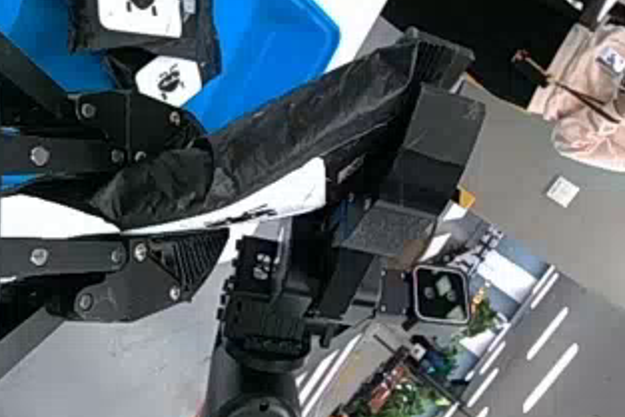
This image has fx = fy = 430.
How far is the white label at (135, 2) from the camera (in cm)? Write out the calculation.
Actual size ≈ 6.2 cm
Edge pixels: (98, 2), (178, 2)
Apparent size = 178 - 98 = 80 px
Distance from the camera = focal length × actual size / apparent size = 430 × 6.2 / 80 = 33.3 cm
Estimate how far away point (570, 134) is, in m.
1.440
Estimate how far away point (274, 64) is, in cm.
52.0
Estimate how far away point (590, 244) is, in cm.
218.1
